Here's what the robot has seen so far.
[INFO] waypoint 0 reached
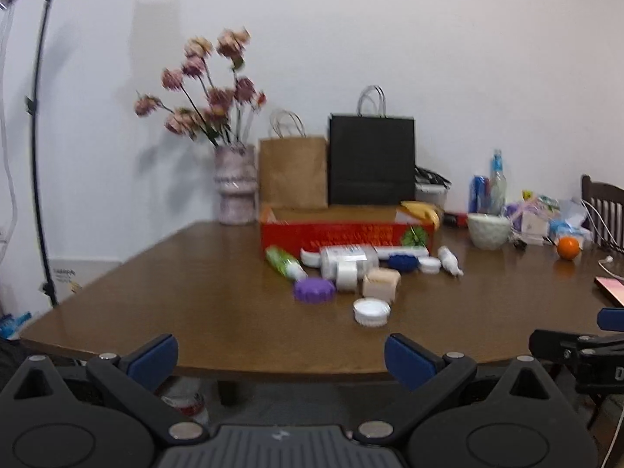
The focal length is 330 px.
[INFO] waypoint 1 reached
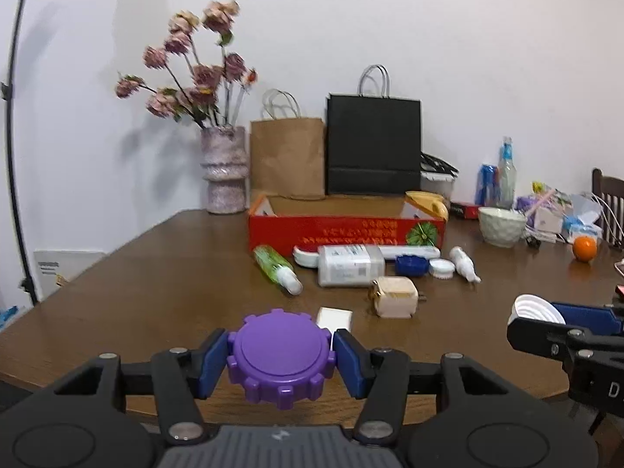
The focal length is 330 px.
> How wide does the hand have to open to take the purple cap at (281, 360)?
4.6 cm
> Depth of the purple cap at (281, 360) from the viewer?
13.2 cm
